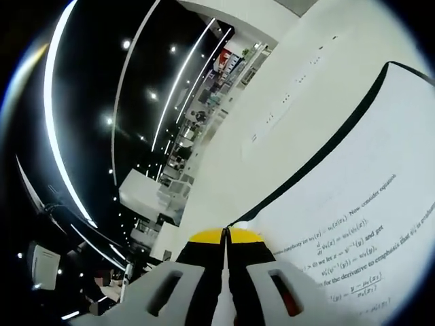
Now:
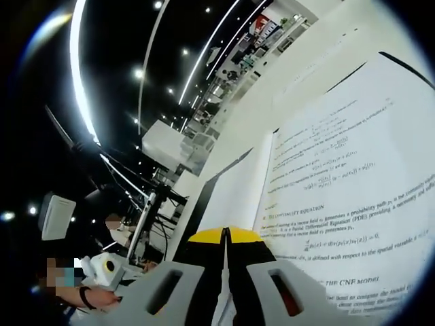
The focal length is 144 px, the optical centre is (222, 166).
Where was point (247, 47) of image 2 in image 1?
[212, 85]
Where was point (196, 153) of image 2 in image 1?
[175, 201]
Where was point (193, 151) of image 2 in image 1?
[171, 200]
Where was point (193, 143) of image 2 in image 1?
[170, 191]
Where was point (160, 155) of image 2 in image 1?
[138, 205]
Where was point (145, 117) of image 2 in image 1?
[119, 167]
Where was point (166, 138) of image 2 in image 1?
[142, 188]
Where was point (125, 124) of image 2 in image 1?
[100, 175]
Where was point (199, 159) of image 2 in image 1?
[178, 206]
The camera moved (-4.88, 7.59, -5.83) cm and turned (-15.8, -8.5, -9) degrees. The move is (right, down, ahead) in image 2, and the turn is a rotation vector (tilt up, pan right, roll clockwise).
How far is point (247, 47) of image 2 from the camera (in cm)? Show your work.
Match in image 1: (212, 85)
Lens distortion: too large to triangulate
Depth by eye ≈ 339.7 cm
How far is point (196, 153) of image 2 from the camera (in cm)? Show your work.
Match in image 1: (175, 201)
Lens distortion: small
Without the rotation = (175, 201) rotated by (15.8, 8.5, 9) degrees = (197, 155)
Disparity in y = 155 − 153 = 2 px, too small to triangulate
Depth by eye ≈ 376.8 cm
